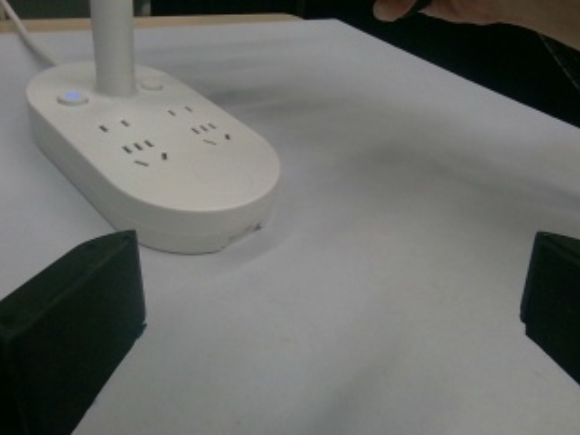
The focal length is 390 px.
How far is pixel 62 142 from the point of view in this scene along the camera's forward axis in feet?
0.698

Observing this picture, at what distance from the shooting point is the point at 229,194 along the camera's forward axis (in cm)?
19.9

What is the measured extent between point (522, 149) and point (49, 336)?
454 millimetres

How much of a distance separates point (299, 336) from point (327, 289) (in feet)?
0.111

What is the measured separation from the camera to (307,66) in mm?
455

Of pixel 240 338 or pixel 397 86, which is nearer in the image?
pixel 240 338

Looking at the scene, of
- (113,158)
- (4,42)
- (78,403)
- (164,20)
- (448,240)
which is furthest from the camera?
(164,20)

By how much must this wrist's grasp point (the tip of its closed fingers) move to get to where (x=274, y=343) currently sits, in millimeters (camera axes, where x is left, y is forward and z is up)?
(18, 61, -48)

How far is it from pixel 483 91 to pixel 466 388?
46.8cm

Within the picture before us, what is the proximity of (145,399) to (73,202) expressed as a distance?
0.121 metres

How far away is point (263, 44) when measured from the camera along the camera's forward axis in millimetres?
479

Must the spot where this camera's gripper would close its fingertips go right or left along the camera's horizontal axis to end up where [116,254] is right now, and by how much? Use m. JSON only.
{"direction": "left", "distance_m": 0.043}

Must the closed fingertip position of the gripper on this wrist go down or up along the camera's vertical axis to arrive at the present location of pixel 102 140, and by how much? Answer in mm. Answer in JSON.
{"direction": "up", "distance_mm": 49}

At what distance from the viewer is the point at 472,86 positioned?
537 mm

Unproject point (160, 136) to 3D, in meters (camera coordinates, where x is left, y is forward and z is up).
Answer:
(0.074, 0.225, 0.046)

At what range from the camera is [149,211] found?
186mm

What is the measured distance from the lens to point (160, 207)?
0.600 ft

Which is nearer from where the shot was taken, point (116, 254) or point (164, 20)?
point (116, 254)

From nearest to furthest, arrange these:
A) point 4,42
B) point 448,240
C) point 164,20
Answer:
point 448,240
point 4,42
point 164,20

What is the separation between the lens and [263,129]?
32.0 centimetres

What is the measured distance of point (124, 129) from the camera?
0.224m

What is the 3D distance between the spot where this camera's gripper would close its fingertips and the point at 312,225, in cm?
12.9

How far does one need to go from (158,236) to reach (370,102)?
0.295 m

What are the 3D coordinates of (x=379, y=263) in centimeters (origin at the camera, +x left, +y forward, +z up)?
(-5.2, 22.9, -2.7)

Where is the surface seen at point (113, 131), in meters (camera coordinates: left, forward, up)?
(0.098, 0.220, 0.048)

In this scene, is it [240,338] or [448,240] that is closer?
[240,338]

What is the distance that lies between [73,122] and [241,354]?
15.8cm
